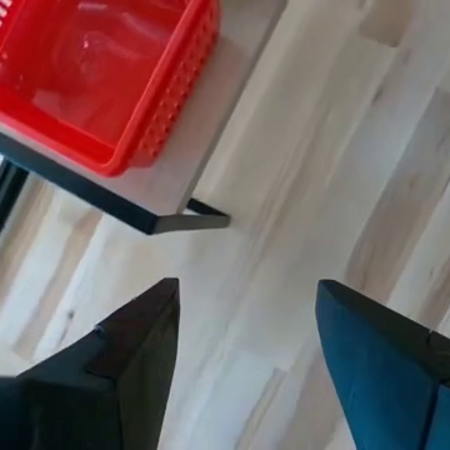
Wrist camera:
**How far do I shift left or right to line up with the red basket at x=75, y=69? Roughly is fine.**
99 millimetres left

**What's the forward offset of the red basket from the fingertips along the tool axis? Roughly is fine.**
about 170 millimetres

